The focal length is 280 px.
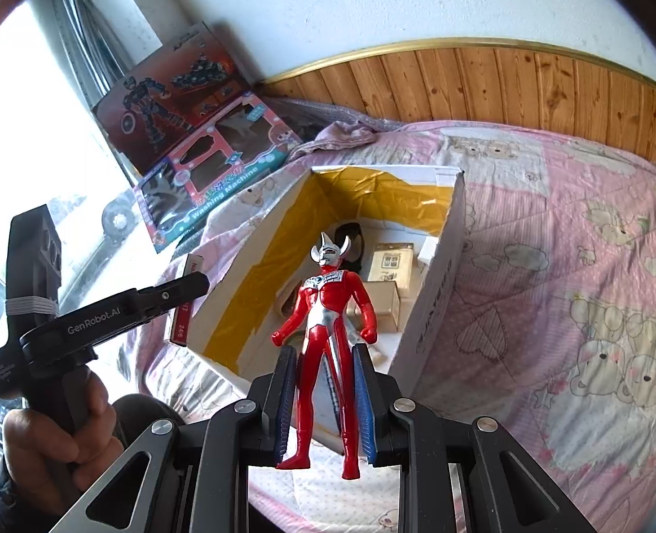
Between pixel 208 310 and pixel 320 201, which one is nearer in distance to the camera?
pixel 208 310

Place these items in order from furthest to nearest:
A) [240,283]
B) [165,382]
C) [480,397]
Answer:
[165,382] → [240,283] → [480,397]

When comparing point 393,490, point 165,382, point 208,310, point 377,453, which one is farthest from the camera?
point 165,382

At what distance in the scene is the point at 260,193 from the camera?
62.6 cm

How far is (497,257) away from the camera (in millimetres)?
324

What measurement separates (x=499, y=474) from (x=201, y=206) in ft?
2.412

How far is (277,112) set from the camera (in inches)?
29.50

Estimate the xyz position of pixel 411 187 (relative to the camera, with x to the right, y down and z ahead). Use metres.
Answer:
(0.109, -0.104, 0.339)

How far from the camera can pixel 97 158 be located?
248.0 cm

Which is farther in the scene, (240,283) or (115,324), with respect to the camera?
(240,283)

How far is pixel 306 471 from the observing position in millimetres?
238

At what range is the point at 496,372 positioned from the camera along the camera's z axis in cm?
23.8

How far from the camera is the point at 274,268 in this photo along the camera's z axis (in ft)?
1.252

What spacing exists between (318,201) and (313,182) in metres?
0.032

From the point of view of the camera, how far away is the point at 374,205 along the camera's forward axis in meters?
0.403

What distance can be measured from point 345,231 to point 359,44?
508 mm

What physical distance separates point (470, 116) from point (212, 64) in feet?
2.460

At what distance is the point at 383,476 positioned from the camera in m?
0.212

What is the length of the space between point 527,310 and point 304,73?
30.78 inches

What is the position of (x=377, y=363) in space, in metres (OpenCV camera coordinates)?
(0.056, 0.109, 0.297)

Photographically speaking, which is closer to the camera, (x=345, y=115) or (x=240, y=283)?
(x=240, y=283)

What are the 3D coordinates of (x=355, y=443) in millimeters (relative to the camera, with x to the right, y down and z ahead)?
(13, 79, 105)

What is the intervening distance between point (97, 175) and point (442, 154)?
4.180 meters
